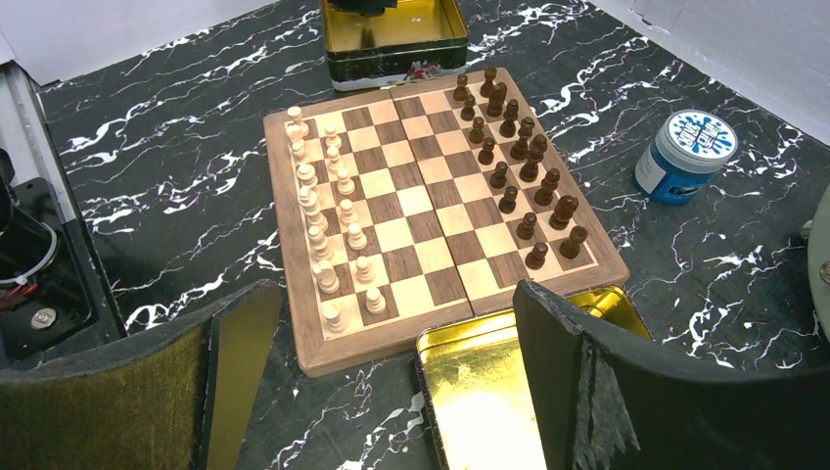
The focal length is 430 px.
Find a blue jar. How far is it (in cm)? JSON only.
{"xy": [693, 147], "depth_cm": 37.9}
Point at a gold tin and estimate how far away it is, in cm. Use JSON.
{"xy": [401, 46], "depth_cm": 48.0}
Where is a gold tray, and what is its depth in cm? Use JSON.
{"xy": [471, 366], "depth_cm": 34.5}
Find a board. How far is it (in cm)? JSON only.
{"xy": [444, 250], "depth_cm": 37.6}
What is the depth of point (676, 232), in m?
0.413
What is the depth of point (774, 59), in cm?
48.7
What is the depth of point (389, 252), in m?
0.375
